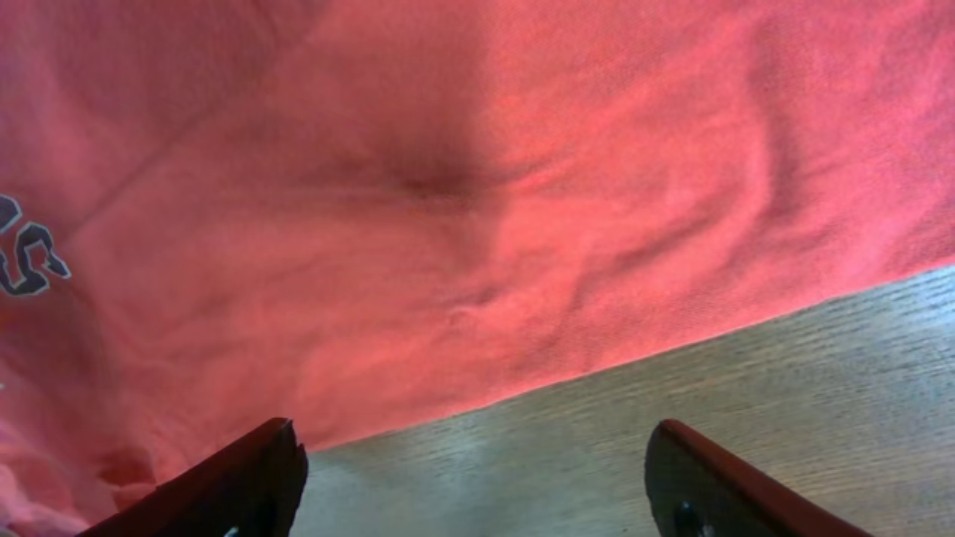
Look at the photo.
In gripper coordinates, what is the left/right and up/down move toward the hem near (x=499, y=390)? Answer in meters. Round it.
0.01 right, then 0.05 down
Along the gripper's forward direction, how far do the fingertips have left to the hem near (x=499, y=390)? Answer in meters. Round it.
0.08
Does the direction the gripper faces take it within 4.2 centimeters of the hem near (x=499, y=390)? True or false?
false
